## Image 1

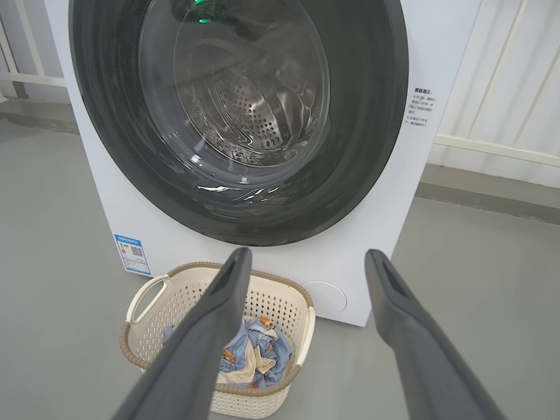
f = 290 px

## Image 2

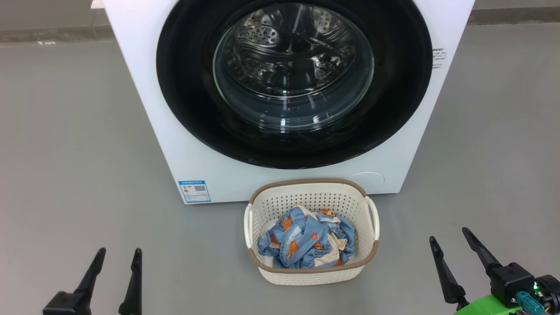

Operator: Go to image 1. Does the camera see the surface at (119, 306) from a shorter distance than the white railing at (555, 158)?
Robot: yes
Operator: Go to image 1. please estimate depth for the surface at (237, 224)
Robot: From the look of it, the surface at (237, 224) is 48.1 cm from the camera.
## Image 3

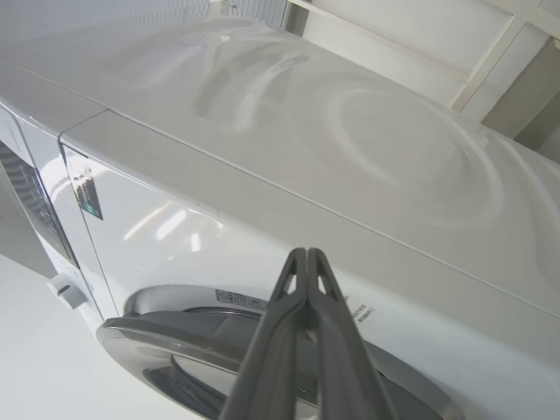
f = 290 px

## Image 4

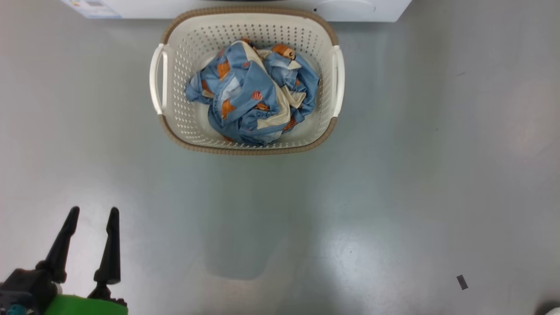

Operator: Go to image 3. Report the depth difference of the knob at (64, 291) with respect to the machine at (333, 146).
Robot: The additional distance from the camera to the knob at (64, 291), beyond the machine at (333, 146), is 12.3 cm.
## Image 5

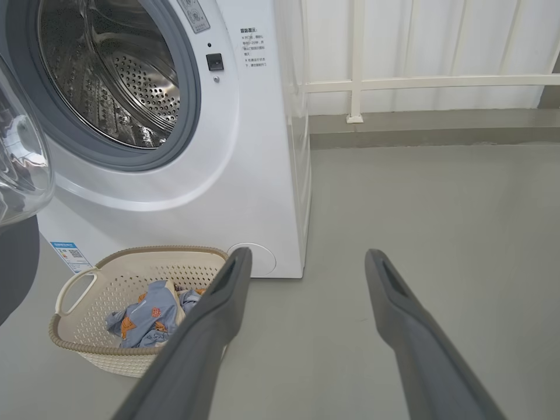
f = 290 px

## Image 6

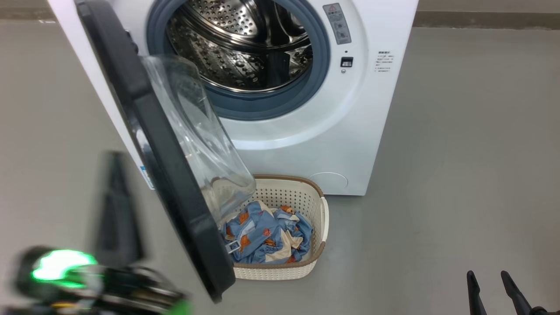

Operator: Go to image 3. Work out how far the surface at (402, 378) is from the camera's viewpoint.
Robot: The depth of the surface at (402, 378) is 21.1 cm.
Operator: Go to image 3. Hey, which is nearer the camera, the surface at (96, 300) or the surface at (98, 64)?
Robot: Of the surface at (96, 300) and the surface at (98, 64), the one in front from the camera's view is the surface at (98, 64).
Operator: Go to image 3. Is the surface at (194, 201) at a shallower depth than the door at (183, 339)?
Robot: yes
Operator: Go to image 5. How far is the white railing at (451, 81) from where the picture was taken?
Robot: The camera is separated from the white railing at (451, 81) by 104.1 cm.
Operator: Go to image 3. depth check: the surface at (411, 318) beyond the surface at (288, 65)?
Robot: no
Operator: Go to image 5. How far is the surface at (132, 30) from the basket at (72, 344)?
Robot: The surface at (132, 30) and the basket at (72, 344) sit about 65.7 cm from each other.
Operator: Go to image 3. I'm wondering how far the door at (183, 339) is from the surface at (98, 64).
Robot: The estimated distance from the door at (183, 339) to the surface at (98, 64) is 24.2 cm.
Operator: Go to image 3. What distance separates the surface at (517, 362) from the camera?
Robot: The camera is separated from the surface at (517, 362) by 17.1 cm.
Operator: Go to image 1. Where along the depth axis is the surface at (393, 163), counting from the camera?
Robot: The surface at (393, 163) sits 40.1 cm from the camera.
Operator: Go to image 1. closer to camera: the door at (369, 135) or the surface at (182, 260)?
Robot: Of the door at (369, 135) and the surface at (182, 260), nearest the camera position is the door at (369, 135).
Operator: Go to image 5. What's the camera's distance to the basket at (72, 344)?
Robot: The basket at (72, 344) is at a depth of 44.1 cm.
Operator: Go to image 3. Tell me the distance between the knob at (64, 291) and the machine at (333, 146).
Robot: distance from the knob at (64, 291) to the machine at (333, 146) is roughly 39.1 cm
